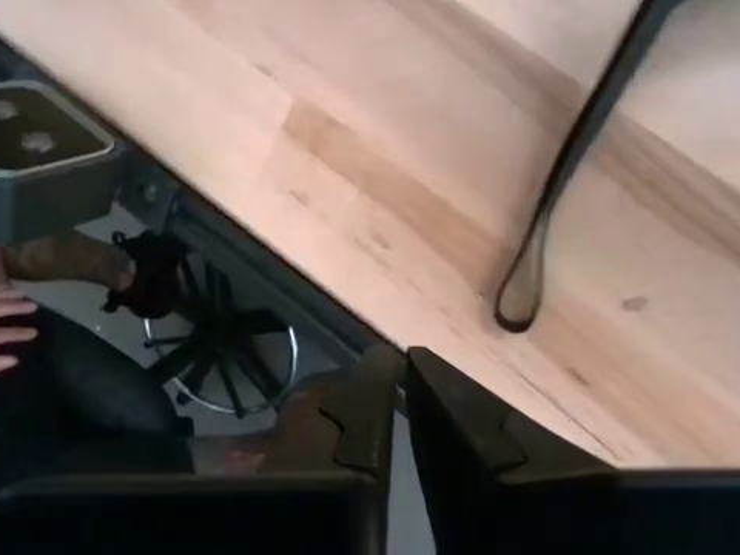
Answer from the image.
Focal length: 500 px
Looking through the camera, the spot at (x=628, y=195) is about 13 cm away.
Of the spot at (x=452, y=427) and the spot at (x=716, y=319), the shallower in depth is the spot at (x=452, y=427).
Of the spot at (x=534, y=363) and the spot at (x=501, y=111), the camera is closer to the spot at (x=501, y=111).
The distance separating the spot at (x=501, y=111) and the spot at (x=452, y=427) is roughly 10 cm.
The spot at (x=375, y=114) lies at roughly 15 cm from the camera.
The spot at (x=239, y=30) appears at a camera distance of 16 cm.
The Euclidean distance from the spot at (x=628, y=195) to the spot at (x=375, y=114) measures 7 cm.
